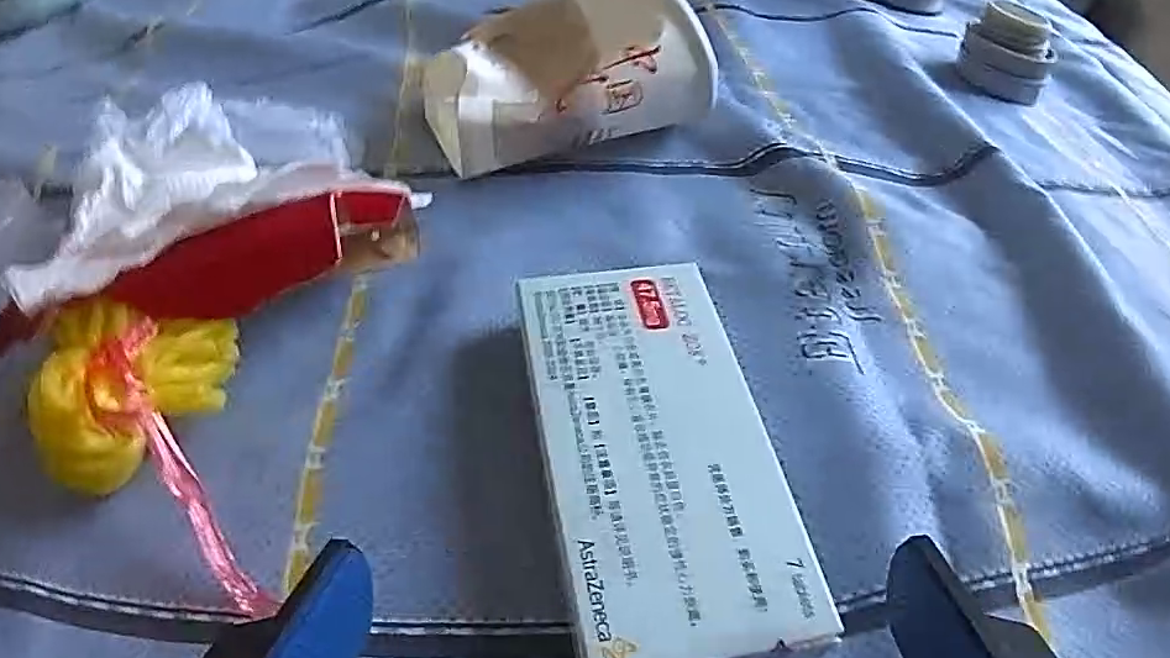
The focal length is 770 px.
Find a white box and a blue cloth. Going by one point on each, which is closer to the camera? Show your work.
White box: at (687, 556), depth ≈ 13.2 cm
Blue cloth: at (1050, 338), depth ≈ 20.0 cm
Depths: 13.2 < 20.0
Answer: white box
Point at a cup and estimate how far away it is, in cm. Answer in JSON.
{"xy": [612, 54], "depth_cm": 22.9}
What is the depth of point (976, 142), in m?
0.262
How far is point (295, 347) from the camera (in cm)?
18.6
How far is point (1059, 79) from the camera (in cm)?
35.2
